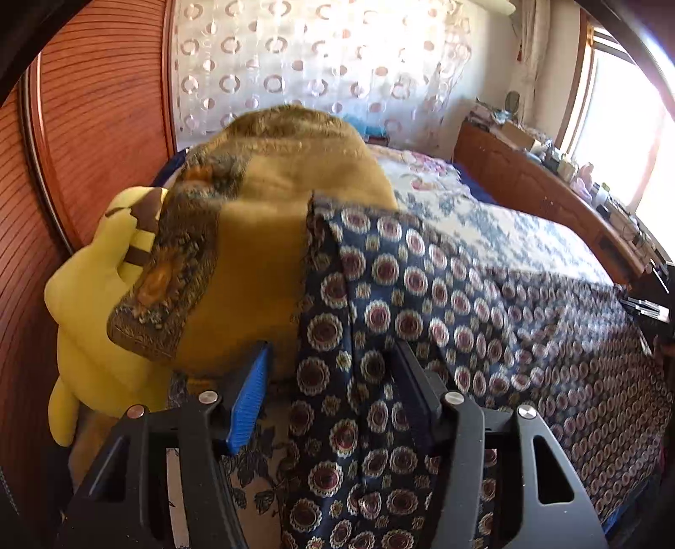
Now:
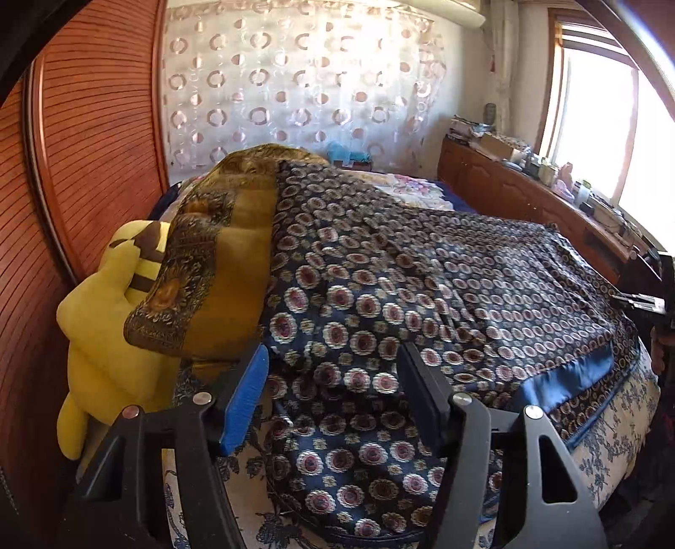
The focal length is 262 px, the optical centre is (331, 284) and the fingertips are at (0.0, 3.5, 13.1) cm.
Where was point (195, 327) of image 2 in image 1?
[189, 331]
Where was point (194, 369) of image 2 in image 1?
[188, 383]
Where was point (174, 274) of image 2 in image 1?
[166, 256]
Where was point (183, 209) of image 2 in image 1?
[182, 176]
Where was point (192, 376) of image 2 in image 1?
[186, 389]
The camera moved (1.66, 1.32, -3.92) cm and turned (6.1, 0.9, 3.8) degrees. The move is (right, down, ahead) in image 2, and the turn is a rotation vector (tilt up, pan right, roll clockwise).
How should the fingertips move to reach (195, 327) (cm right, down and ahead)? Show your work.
In image 1: (189, 331)
Lens distortion: noticeable, but triangulation still works here
Corrected for the turn = (189, 331) rotated by (-6.1, -0.9, -3.8) degrees = (184, 371)
Parallax in y = 371 - 327 = 44 px
Pixels from centre = 371 - 284 = 87 px
Depth = (focal length * move down - pixels from centre * move ahead) / parallax = (262 * 1.32 - 87 * (-3.92)) / 44 = (345.84 - (-341.04)) / 44 = 686.88 / 44 = 15.6 cm
Right of the camera ≈ -9.1 cm
Down from the camera ≈ 2.8 cm
From the fingertips = (right, down, depth) - fingertips = (-9.1, 2.8, 15.6) - (0.0, 3.5, 13.1) = (-9.1, -0.7, 2.5) cm
If I closed now, would that point be between the fingertips? no
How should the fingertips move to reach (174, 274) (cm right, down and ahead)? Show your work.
In image 1: (166, 256)
Lens distortion: noticeable, but triangulation still works here
Corrected for the turn = (166, 256) rotated by (-6.1, -0.9, -3.8) degrees = (160, 295)
Parallax in y = 295 - 274 = 21 px
Pixels from centre = 295 - 284 = 11 px
Depth = (focal length * move down - pixels from centre * move ahead) / parallax = (262 * 1.32 - 11 * (-3.92)) / 21 = (345.84 - (-43.12)) / 21 = 388.96 / 21 = 18.5 cm
Right of the camera ≈ -12.7 cm
Down from the camera ≈ -0.8 cm
From the fingertips = (right, down, depth) - fingertips = (-12.7, -0.8, 18.5) - (0.0, 3.5, 13.1) = (-12.7, -4.3, 5.4) cm
If I closed now, would that point be between the fingertips? no
